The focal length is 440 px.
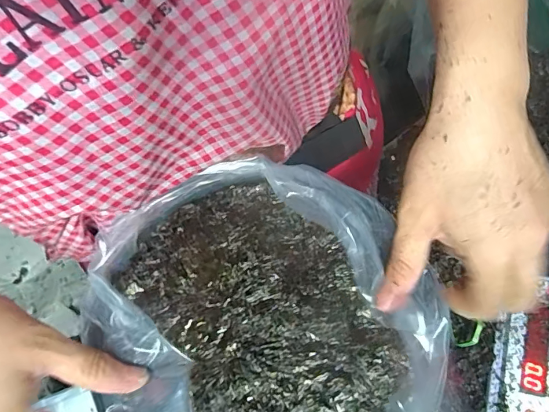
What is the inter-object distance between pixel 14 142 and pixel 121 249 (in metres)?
0.114

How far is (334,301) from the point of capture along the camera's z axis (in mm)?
275

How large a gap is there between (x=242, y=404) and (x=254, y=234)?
0.106 m

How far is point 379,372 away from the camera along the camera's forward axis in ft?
0.835

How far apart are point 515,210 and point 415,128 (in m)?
0.586

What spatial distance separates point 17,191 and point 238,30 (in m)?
0.140

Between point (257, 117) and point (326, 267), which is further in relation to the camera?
point (326, 267)

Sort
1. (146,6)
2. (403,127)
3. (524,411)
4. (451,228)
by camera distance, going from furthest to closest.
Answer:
(403,127), (524,411), (451,228), (146,6)

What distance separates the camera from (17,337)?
24.4 centimetres

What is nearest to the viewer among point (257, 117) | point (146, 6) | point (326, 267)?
point (146, 6)

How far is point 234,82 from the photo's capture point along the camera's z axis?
22.8 cm

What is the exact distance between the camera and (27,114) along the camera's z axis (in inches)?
7.89

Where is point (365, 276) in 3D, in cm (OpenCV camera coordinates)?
(5.7, 4.4, 26.5)

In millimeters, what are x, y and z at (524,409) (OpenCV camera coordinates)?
(343, 279, 541)

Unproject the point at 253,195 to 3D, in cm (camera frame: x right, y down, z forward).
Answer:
(-1.3, -0.7, 30.7)

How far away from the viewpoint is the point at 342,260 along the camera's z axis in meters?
0.285

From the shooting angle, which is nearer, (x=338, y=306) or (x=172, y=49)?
(x=172, y=49)

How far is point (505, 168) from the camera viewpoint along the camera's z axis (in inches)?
8.49

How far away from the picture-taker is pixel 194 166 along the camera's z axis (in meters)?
0.276

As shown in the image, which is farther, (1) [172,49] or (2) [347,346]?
(2) [347,346]

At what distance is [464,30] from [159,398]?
27.2cm

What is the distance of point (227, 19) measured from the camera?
20.3cm

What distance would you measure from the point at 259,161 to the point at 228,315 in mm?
102
